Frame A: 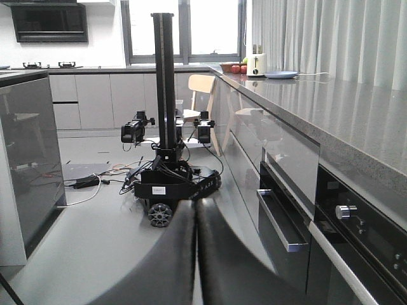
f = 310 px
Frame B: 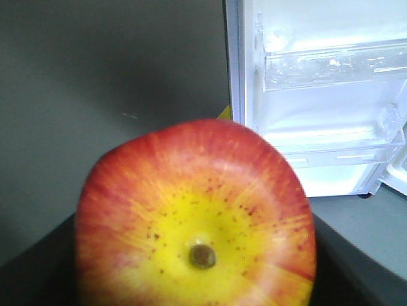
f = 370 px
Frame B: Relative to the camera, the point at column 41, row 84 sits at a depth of 1.57 meters.
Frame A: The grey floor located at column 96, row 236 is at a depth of 1.87 meters.
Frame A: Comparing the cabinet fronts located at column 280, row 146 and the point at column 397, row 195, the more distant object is the cabinet fronts located at column 280, row 146.
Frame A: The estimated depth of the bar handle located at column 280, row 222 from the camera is 1.21 meters.
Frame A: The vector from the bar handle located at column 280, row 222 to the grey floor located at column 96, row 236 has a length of 1.15 meters.
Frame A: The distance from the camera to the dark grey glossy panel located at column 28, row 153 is 1.72 meters.
